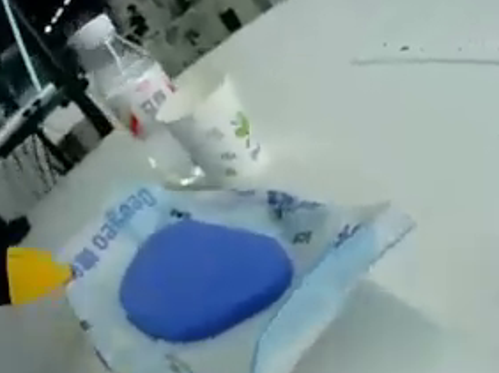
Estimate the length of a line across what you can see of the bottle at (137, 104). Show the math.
True size: about 5.7 cm
Edges: (118, 120), (170, 79)
Size in pixels = sqrt((170 - 118)^2 + (120 - 79)^2) = 66 px
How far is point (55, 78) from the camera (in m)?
0.631
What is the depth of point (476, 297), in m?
0.145
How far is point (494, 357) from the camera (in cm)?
12.2
